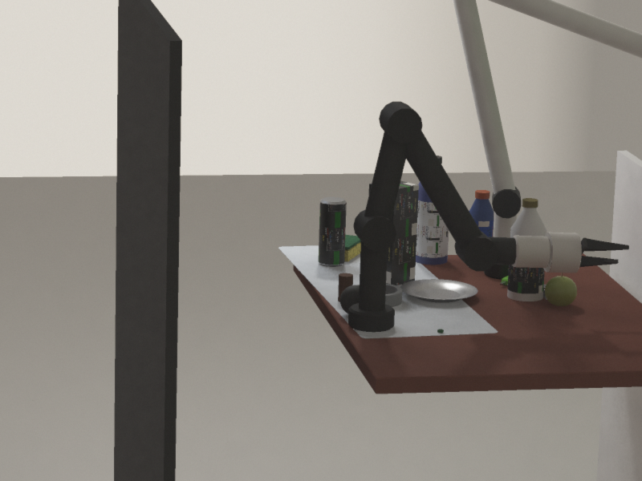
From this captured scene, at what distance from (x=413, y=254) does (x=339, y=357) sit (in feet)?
7.118

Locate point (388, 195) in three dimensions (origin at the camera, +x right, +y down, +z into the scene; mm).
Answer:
(121, -82, 4150)

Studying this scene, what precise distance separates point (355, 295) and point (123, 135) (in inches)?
22.45

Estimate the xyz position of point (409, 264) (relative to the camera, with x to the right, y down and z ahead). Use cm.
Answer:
(17.4, 4.6, 453.0)

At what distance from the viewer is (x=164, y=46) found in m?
3.778

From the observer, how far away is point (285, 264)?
7.701m

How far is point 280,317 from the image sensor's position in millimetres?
7067

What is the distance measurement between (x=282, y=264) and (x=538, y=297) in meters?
3.307

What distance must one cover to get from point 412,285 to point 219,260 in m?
3.294

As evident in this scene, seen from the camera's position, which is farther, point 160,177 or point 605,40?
point 605,40

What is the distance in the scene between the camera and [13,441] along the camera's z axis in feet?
19.294

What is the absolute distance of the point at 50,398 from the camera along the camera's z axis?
622.7 cm

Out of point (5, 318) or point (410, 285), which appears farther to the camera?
point (5, 318)

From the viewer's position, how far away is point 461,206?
13.763ft

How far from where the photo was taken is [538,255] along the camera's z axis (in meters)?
4.236

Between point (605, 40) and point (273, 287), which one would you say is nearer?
point (605, 40)

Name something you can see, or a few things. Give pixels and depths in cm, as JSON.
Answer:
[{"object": "can", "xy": [332, 232], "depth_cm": 461.8}]

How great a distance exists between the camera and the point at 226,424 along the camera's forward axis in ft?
19.889
